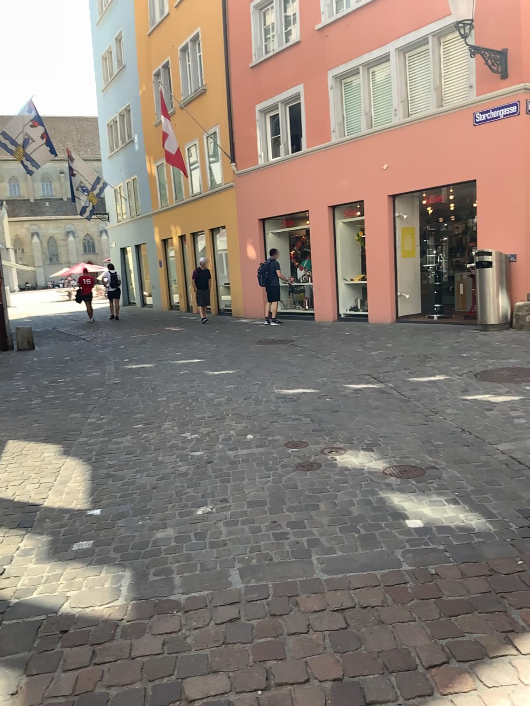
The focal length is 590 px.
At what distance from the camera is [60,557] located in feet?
9.28

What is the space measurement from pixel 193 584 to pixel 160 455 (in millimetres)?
1894

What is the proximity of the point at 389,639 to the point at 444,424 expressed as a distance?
2706 mm

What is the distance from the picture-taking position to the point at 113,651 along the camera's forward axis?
2.06 metres

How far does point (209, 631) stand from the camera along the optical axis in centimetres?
212

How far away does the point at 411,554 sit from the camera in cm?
258

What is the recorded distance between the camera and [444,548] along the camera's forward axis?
261 centimetres

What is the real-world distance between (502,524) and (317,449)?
4.92 feet

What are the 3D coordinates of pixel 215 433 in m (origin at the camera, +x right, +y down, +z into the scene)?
(-0.41, 0.66, 4.76)

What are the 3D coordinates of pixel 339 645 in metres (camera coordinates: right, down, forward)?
(0.25, 0.99, 1.98)

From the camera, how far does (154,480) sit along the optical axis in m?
3.74

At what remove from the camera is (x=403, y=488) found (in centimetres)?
331

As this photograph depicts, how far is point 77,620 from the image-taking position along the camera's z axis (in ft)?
7.48

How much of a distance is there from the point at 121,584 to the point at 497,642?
4.87 feet

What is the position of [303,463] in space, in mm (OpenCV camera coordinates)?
(246, 735, 3855)

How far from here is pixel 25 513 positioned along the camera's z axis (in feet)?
11.2

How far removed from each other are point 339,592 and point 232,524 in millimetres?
825
